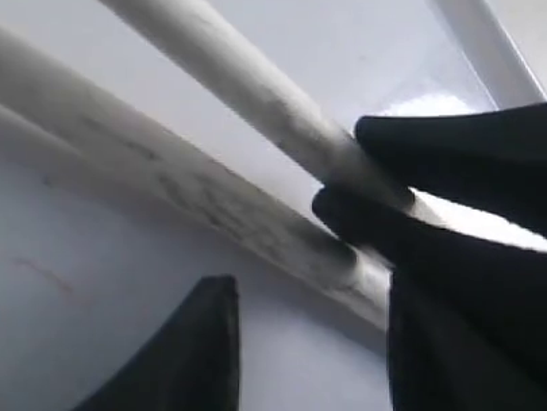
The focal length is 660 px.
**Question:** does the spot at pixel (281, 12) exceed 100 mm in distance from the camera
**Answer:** Yes.

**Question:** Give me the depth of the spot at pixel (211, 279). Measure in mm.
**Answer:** 117 mm.

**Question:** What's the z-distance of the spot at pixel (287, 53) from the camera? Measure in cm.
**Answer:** 19.3 cm.

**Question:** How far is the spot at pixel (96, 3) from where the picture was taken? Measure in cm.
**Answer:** 16.2 cm.

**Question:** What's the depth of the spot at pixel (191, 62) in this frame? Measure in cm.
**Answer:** 12.5 cm.

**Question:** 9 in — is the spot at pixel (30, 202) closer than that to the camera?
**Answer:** Yes.

